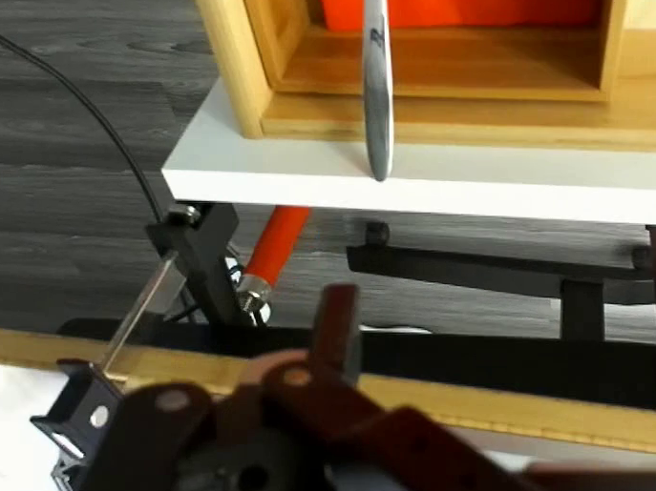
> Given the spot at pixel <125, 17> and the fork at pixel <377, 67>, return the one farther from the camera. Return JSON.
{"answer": "spot at pixel <125, 17>"}
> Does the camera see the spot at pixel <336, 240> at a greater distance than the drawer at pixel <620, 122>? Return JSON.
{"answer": true}
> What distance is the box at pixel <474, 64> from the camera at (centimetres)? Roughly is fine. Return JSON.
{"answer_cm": 31}
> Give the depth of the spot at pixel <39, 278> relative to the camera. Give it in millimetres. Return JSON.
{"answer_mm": 2032}
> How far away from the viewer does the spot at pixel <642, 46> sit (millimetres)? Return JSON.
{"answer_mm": 311}
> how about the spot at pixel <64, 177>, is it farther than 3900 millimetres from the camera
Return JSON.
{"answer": false}
